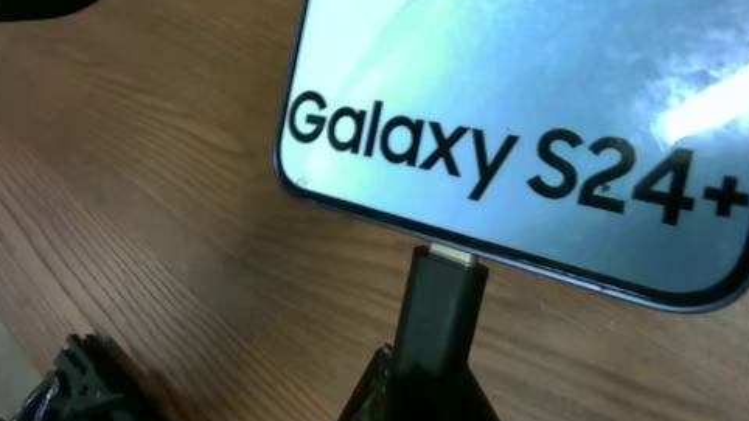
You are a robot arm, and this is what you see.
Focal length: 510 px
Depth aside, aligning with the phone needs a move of 17 mm to the right and 59 mm up.
